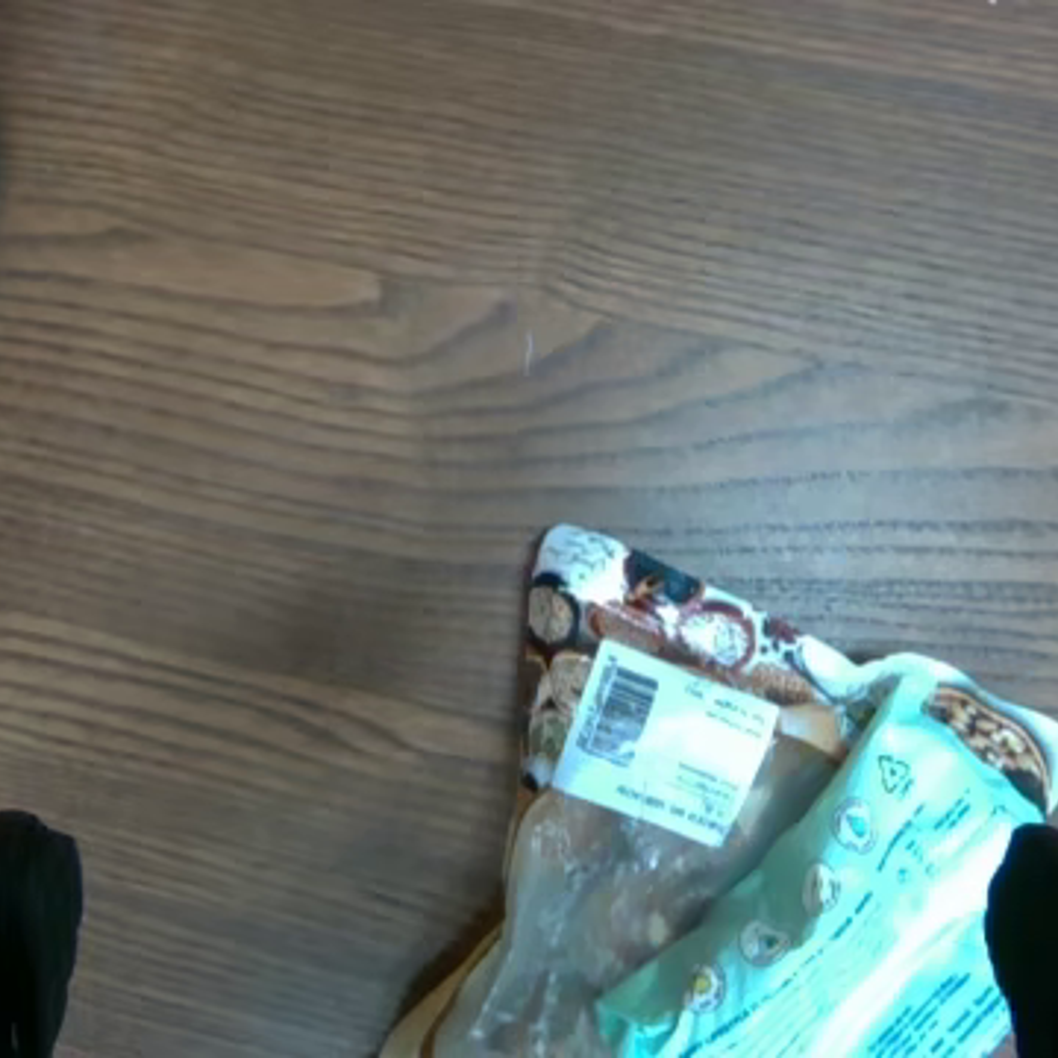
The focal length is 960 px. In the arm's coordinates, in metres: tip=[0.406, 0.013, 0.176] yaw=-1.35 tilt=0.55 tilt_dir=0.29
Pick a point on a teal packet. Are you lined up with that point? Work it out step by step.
Teal packet: pixel (827, 965)
Where the gripper would land: (542, 717)
Error right in the picture ≈ 0.068 m
Error up in the picture ≈ -0.054 m
Picture right, in the arm's axes = (cos(yaw), sin(yaw)) = (cos(-1.35), sin(-1.35)) = (0.219, -0.976)
Picture up, in the arm's axes = (-sin(yaw), cos(yaw)) = (0.976, 0.219)
Move = error right × picture right + error up × picture up = 0.068 × (0.219, -0.976) + (-0.054) × (0.976, 0.219) = (-0.038, -0.078) m
New position = tip + move = (0.406, 0.013) + (-0.038, -0.078) = (0.368, -0.065) m
Length of the move = √((-0.038)² + (-0.078)²) = 0.087 m
Lined up (within 0.02 m)? 0.087 ≥ 0.02, so no
